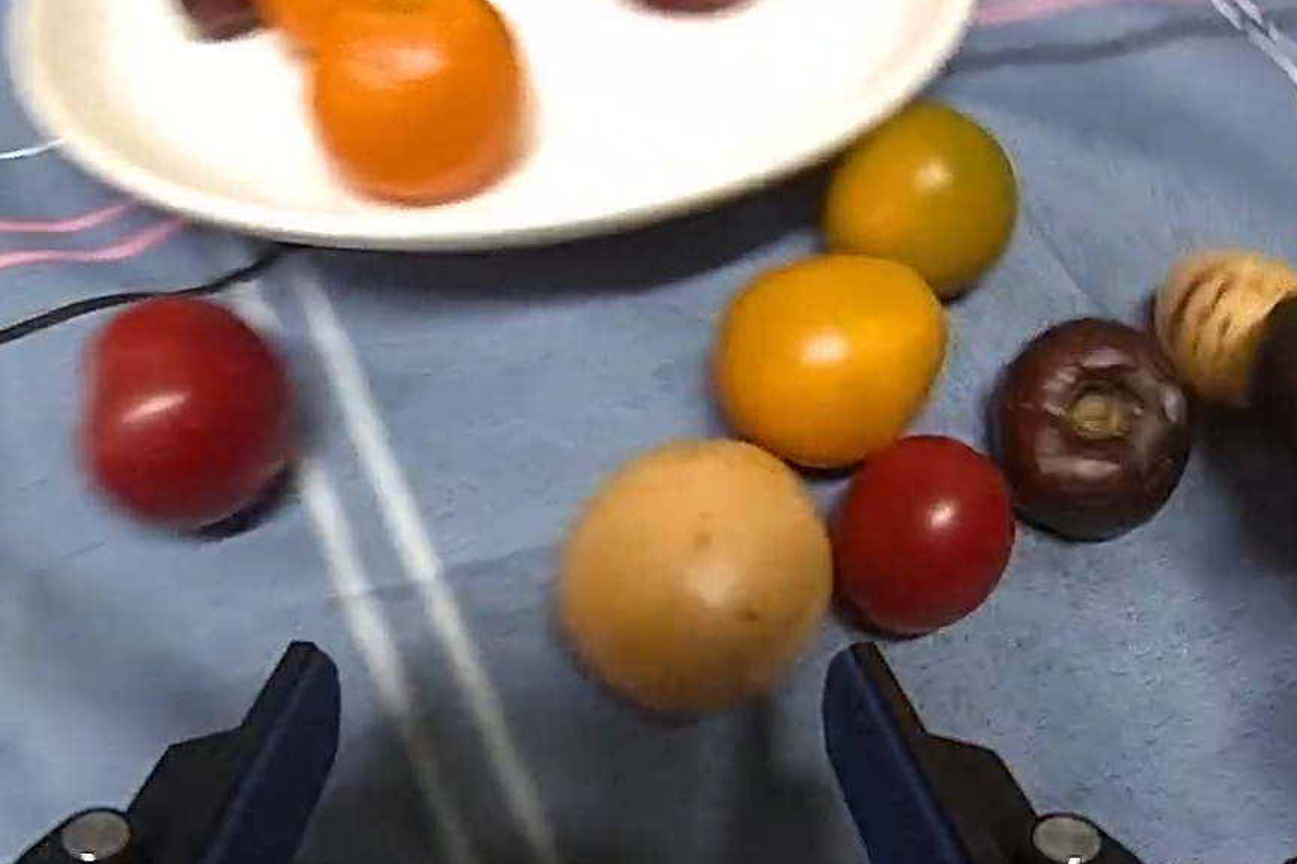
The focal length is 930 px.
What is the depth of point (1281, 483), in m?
0.160
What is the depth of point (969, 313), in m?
0.181
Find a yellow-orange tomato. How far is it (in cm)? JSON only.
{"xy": [826, 360], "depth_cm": 14.5}
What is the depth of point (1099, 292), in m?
0.183
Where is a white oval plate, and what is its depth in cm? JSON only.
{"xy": [817, 62], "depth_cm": 20.4}
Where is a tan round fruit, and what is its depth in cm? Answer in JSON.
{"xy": [695, 575], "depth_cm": 13.2}
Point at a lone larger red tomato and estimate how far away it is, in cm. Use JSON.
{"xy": [187, 408], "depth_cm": 14.2}
